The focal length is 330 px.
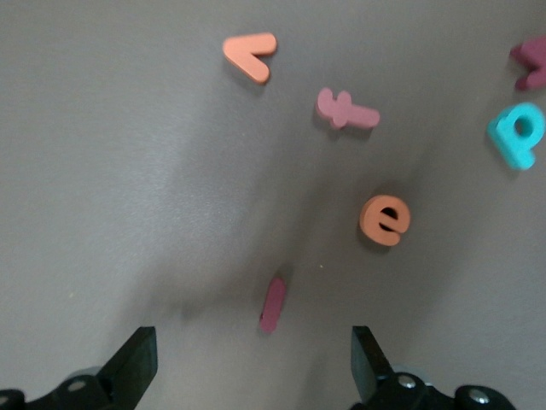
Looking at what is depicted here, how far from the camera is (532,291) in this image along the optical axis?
0.19m

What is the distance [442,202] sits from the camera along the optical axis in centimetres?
18.2

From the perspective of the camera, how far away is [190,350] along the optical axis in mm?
181

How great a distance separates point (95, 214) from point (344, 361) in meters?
0.16

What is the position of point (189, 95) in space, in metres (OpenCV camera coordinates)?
(-0.043, -0.057, 0.166)

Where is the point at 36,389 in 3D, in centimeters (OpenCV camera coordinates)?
(-12.9, 9.7, 17.7)

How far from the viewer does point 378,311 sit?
18.6cm

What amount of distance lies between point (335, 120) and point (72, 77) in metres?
0.13

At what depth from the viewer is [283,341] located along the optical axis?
184mm

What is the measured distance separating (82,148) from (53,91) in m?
0.03

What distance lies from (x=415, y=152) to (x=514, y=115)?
0.05 metres

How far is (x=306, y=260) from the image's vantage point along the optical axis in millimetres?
180

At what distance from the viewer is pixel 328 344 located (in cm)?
18.6

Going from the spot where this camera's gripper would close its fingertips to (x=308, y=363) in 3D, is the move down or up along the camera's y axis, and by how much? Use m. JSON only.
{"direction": "down", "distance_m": 0.025}

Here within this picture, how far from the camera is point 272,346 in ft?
0.60

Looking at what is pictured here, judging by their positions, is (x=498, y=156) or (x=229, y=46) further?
(x=498, y=156)

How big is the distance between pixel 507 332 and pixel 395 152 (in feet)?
0.42

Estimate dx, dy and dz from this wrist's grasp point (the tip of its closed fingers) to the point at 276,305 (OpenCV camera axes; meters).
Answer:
(0.011, -0.011, 0.012)

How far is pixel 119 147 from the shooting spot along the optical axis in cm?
16.7

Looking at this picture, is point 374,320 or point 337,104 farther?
point 374,320

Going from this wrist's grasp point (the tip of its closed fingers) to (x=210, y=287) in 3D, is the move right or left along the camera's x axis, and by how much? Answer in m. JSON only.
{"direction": "left", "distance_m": 0.025}

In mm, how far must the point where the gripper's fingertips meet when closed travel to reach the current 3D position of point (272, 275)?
31

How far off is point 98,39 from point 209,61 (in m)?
0.05

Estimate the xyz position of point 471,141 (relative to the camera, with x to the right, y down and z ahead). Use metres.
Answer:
(0.107, -0.037, 0.179)

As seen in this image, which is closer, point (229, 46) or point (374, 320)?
point (229, 46)
